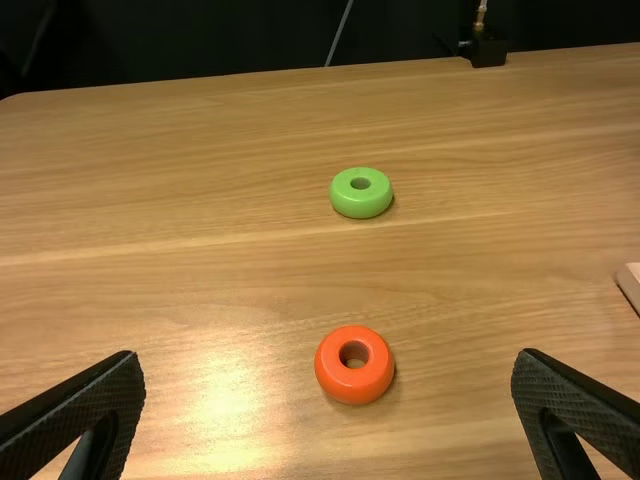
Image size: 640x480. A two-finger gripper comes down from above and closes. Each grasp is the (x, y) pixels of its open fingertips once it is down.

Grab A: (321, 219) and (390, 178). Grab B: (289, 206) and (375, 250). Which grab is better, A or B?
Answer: A

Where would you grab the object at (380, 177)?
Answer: [[317, 198], [404, 199]]

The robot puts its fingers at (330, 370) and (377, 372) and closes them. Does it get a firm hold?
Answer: No

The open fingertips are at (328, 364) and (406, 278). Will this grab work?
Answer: No

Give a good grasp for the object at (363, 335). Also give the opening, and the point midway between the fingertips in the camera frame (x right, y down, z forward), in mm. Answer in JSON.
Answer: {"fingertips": [[296, 369], [411, 373]], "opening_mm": 64, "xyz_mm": [17, 74, 218]}

